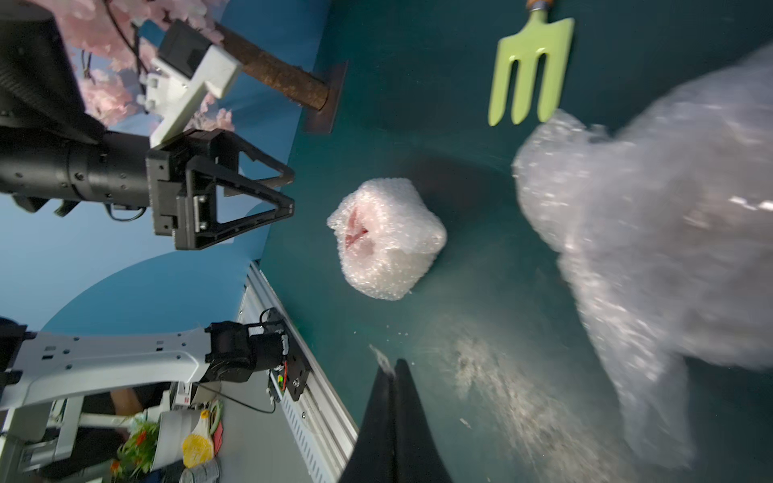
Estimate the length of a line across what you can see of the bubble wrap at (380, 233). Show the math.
True span ~ 12.3 cm
Opposite edges: (349, 194), (417, 280)
Span in the image = sqrt((417 - 349)**2 + (280 - 194)**2) = 110 px
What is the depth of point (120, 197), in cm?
21.4
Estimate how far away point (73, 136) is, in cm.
19.8
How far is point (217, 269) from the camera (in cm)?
73.6
